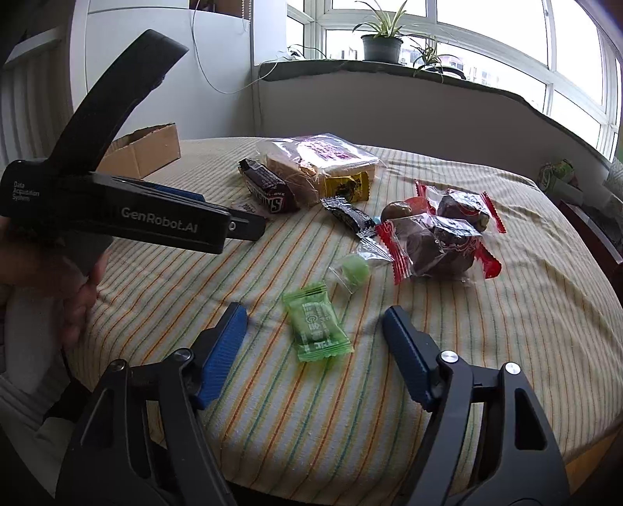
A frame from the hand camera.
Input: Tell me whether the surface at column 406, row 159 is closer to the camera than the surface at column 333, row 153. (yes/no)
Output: No.
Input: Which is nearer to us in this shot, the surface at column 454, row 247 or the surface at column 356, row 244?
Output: The surface at column 454, row 247.
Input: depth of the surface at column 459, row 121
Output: ~57.8 cm.
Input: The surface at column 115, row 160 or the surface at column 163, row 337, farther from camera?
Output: The surface at column 115, row 160.
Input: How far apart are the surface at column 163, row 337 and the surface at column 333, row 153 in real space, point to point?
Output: ~21.3 cm.
